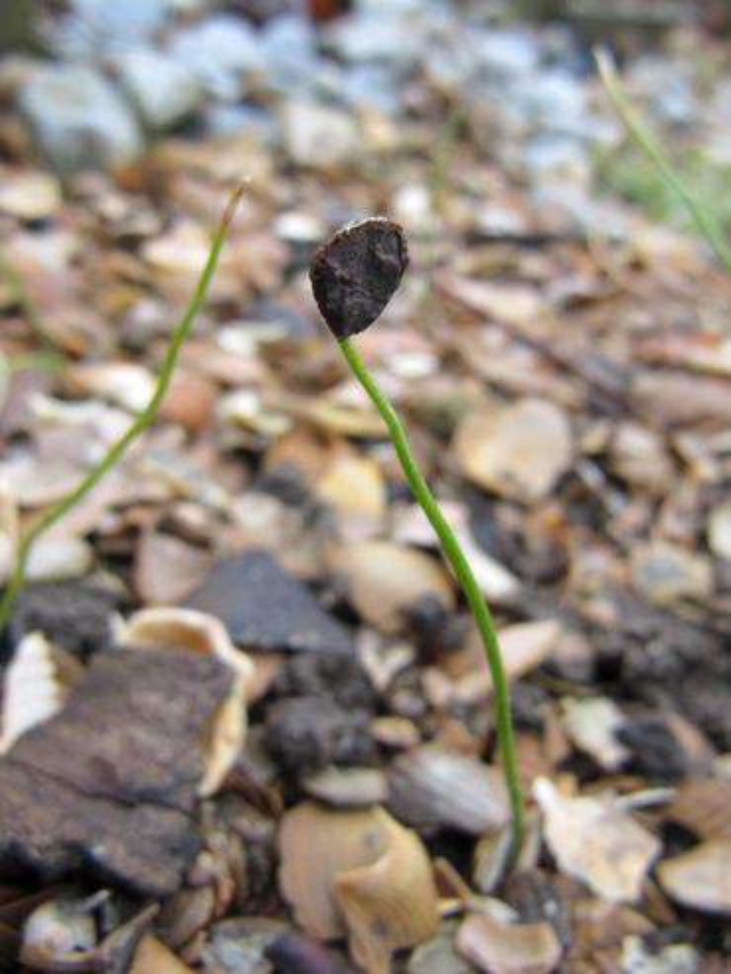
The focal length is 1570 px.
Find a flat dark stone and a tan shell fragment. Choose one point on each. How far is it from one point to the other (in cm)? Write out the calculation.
Flat dark stone: at (267, 607), depth ≈ 11.7 cm
Tan shell fragment: at (224, 650), depth ≈ 10.9 cm
Offset across the image ≈ 0.3 cm
Depth offset = 11.7 − 10.9 = 0.8 cm
Straight-line distance = √(offset across the image² + depth offset²) = √(0.3² + 0.8²) = 0.9 cm
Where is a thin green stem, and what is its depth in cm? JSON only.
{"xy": [465, 583], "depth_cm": 8.9}
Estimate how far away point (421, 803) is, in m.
0.107
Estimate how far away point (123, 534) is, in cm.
12.3
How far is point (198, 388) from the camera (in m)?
0.140
